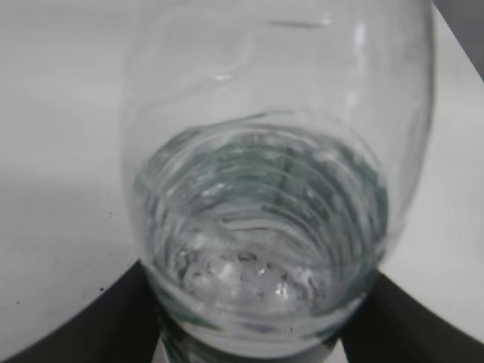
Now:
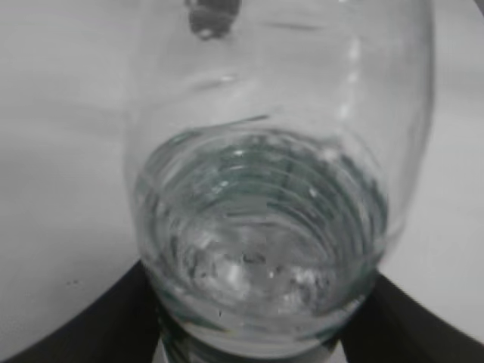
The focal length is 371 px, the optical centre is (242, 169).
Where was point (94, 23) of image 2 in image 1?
[31, 29]
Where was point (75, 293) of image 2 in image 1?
[27, 309]
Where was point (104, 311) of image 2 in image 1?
on the gripper
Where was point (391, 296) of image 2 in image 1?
on the gripper
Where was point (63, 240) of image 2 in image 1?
[12, 257]
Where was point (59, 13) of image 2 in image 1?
out of view
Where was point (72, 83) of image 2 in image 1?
[11, 94]
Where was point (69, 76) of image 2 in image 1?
[8, 87]
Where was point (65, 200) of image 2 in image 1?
[11, 215]
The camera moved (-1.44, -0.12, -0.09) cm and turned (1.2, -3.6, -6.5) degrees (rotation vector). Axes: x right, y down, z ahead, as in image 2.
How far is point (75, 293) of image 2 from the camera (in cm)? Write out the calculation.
Match in image 1: (27, 309)
Lens distortion: small
With the camera's turn undone = (27, 309) rotated by (-1.2, 3.6, 6.5) degrees = (41, 290)
Shift in x = 41 - 75 = -34 px
Pixels from centre = 41 - 242 = -201 px
Depth = (focal length * move right - pixels from centre * move ahead) / shift = (371 * (-1.44) - (-201) * (-0.09)) / (-34) = (-534.24 - 18.09) / (-34) = -552.33 / (-34) = 16.2 cm
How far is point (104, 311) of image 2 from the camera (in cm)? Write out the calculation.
Match in image 1: it moves with the camera, so can't triangulate
Estimated depth: about 8.4 cm
